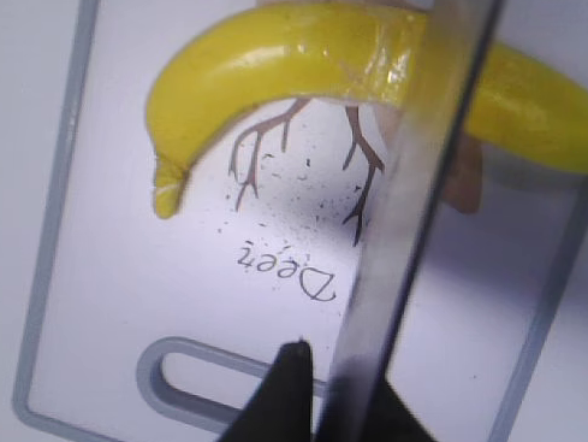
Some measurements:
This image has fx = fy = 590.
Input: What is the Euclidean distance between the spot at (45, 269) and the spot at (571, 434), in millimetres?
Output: 249mm
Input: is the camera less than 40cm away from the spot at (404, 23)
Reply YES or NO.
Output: YES
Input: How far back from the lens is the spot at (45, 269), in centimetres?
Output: 27.5cm
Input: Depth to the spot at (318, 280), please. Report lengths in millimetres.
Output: 258mm
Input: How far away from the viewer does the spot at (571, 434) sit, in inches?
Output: 10.3in
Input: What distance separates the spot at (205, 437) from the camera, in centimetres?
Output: 28.1cm
